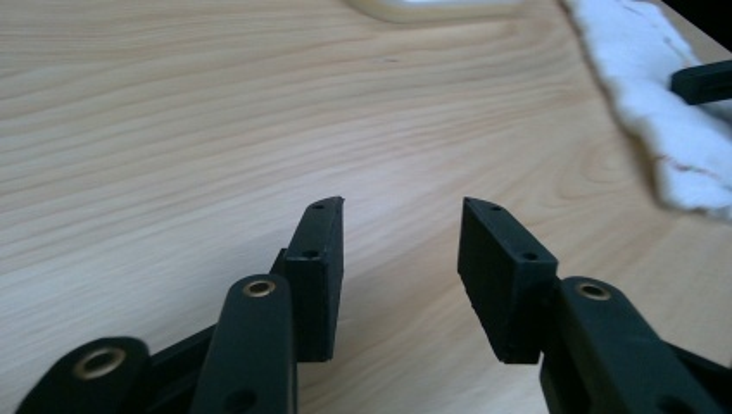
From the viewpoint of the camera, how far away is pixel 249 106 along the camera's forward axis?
19.2 centimetres

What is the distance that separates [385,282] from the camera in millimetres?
171

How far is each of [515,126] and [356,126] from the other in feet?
0.376

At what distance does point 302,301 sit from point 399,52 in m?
0.214

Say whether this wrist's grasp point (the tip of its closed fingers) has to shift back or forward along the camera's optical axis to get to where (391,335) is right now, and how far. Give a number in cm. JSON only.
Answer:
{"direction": "forward", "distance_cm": 4.7}

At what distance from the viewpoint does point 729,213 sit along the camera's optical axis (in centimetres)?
26.2

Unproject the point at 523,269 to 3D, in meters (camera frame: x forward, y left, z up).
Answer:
(0.071, -0.030, -0.012)

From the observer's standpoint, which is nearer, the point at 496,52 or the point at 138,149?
the point at 138,149

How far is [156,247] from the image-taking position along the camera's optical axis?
0.147 m

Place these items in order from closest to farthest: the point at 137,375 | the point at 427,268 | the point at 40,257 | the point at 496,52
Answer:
the point at 137,375 < the point at 40,257 < the point at 427,268 < the point at 496,52

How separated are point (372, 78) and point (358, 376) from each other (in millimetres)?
167

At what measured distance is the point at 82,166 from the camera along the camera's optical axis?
0.498 ft

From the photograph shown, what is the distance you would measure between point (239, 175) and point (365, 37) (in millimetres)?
135

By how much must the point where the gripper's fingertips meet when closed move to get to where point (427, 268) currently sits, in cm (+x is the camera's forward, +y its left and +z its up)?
(6.8, -2.0, -2.3)

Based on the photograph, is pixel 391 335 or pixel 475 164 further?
pixel 475 164

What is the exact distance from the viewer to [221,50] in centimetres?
20.4

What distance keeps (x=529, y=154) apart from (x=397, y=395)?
0.562ft

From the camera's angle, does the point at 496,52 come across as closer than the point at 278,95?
No

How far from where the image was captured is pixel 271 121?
0.192 metres

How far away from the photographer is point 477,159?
225 millimetres

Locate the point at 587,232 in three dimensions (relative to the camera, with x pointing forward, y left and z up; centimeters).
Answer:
(22.1, -13.3, -1.5)

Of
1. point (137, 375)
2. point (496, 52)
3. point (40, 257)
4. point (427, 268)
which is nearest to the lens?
point (137, 375)

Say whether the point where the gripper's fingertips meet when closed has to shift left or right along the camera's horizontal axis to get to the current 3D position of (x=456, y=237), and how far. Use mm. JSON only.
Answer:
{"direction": "right", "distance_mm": 37}

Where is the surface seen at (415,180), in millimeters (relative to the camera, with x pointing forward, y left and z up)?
(203, -27, 14)

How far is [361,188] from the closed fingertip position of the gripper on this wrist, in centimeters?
8.0

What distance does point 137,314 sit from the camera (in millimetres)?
134
